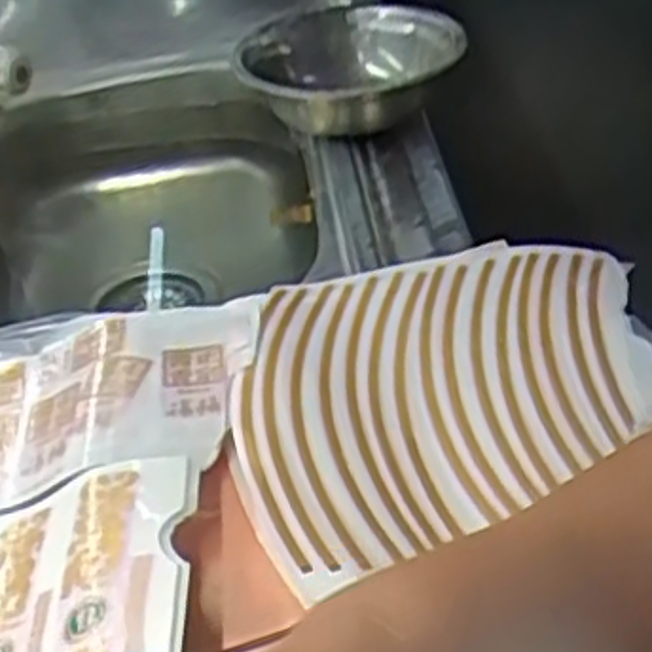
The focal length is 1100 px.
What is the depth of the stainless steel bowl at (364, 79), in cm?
80.7
